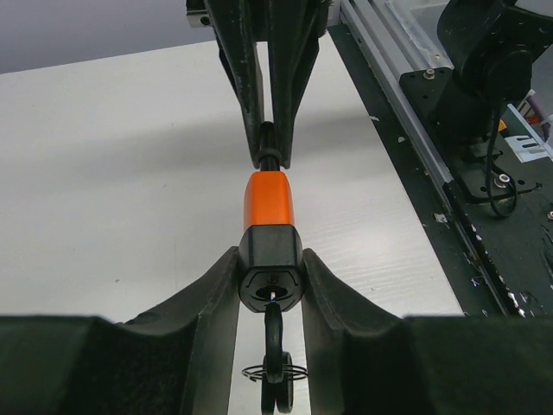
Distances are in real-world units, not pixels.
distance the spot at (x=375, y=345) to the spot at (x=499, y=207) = 35.2 cm.
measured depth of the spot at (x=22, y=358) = 3.1 cm.
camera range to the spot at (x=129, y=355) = 3.9 cm.
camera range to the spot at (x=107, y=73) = 47.6 cm.
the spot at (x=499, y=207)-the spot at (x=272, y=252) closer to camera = The spot at (x=272, y=252).
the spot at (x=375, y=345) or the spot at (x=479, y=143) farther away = The spot at (x=479, y=143).
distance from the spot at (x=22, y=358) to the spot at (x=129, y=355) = 1.1 cm.
